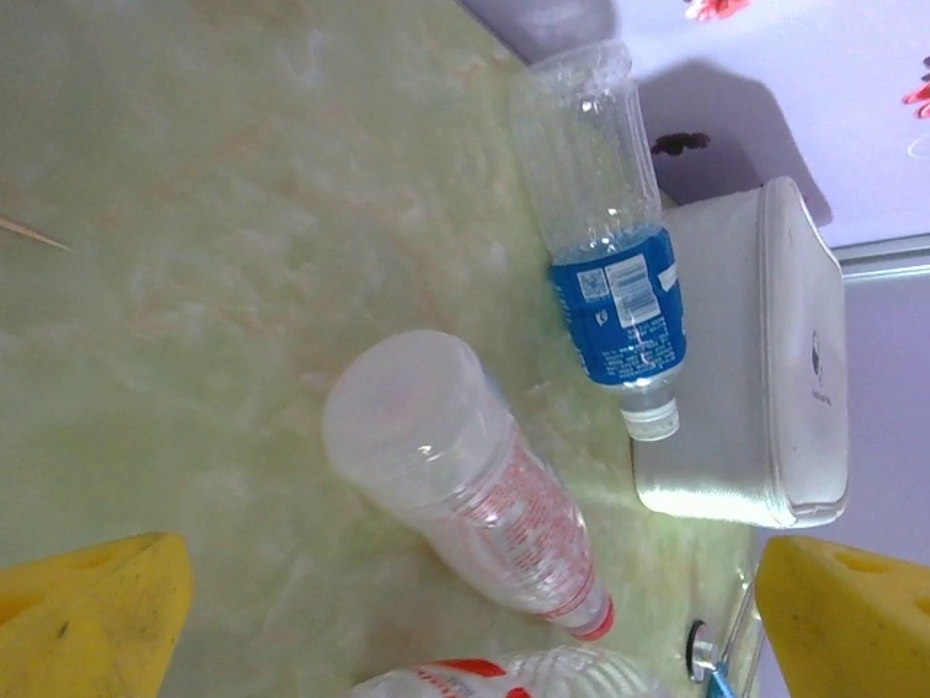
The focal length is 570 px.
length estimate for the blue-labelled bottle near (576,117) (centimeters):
20.7
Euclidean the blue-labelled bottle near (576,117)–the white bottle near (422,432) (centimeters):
18.5
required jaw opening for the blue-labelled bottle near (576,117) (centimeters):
6.0
